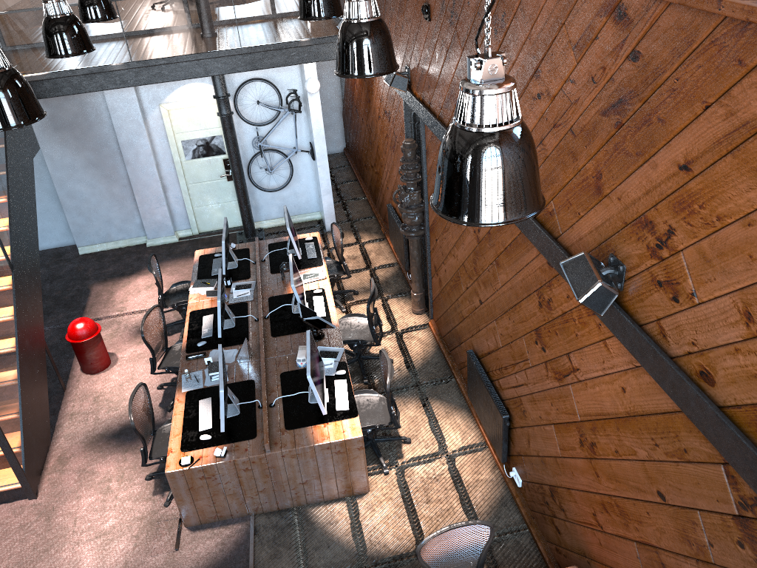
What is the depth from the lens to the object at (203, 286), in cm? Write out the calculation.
Edge pixels: (190, 286), (216, 289)
True size across the line of sight: about 33.2 cm
Size in the image = sqrt((216 - 190)^2 + (289 - 286)^2) = 26 px
Focal length: about 660 px
Distance = focal length * true size / size in the image = 660 * 33.2 / 26 = 842.8 cm
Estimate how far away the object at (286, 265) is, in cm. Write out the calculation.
Edge pixels: (287, 252), (292, 275)
True size across the line of sight: about 29.7 cm
Size in the image = sqrt((292 - 287)^2 + (275 - 252)^2) = 24 px
Distance = focal length * true size / size in the image = 660 * 29.7 / 24 = 816.8 cm
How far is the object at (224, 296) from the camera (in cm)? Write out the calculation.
Edge pixels: (205, 291), (229, 299)
True size across the line of sight: about 30.1 cm
Size in the image = sqrt((229 - 205)^2 + (299 - 291)^2) = 25 px
Distance = focal length * true size / size in the image = 660 * 30.1 / 25 = 794.6 cm
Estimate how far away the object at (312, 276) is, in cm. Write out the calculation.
Edge pixels: (299, 276), (327, 270)
True size across the line of sight: about 34.9 cm
Size in the image = sqrt((327 - 299)^2 + (276 - 270)^2) = 29 px
Distance = focal length * true size / size in the image = 660 * 34.9 / 29 = 794.3 cm
